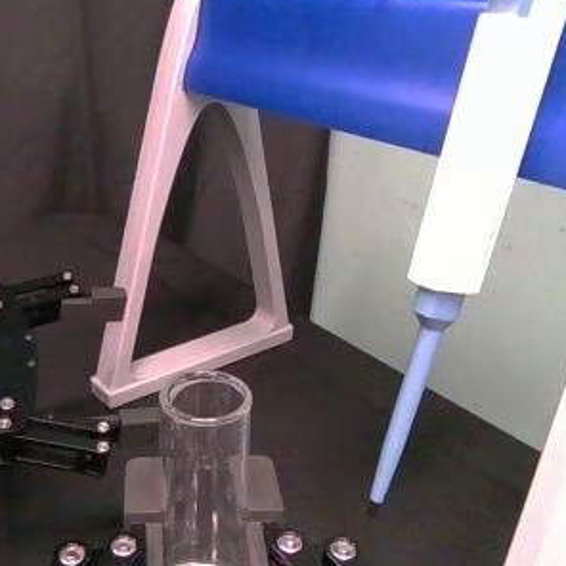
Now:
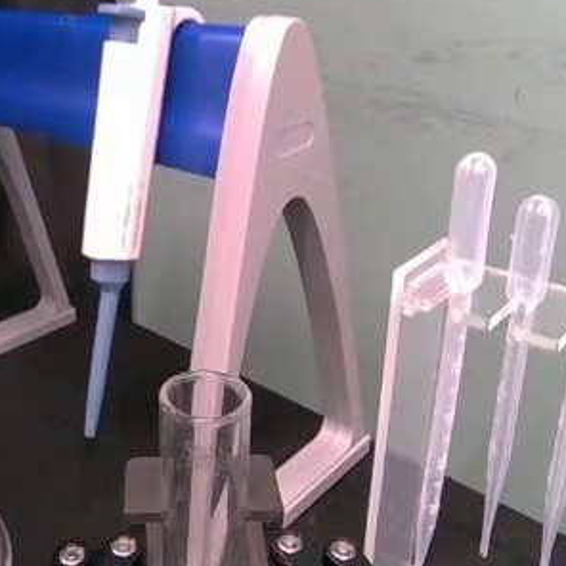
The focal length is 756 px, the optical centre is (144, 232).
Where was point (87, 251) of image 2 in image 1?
[417, 278]
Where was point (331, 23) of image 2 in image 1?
out of view
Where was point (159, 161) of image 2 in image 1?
[523, 174]
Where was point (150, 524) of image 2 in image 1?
on the gripper
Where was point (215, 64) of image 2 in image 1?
out of view
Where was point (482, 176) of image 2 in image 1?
out of view
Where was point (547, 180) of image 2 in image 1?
out of view
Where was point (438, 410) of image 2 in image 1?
out of view
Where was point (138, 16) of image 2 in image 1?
out of view
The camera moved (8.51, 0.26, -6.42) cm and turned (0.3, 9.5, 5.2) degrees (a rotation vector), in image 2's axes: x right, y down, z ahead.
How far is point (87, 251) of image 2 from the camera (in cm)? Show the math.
Match in image 1: (417, 278)
Lens distortion: small
Corrected for the turn = (417, 278) rotated by (-0.3, -9.5, -5.2) degrees = (285, 262)
Disparity in x = 285 − 87 = 198 px
Pixels from centre = 285 − 144 = 141 px
Depth = (focal length × move right − pixels from centre × move ahead) / disparity = (756 × 8.51 − 141 × (-6.42)) / 198 = (6433.56 − (-905.22)) / 198 = 7338.78 / 198 = 37.1 cm
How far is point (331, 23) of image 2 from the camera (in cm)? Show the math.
Match in image 1: out of view, so can't triangulate
Depth by eye ≈ 76.2 cm
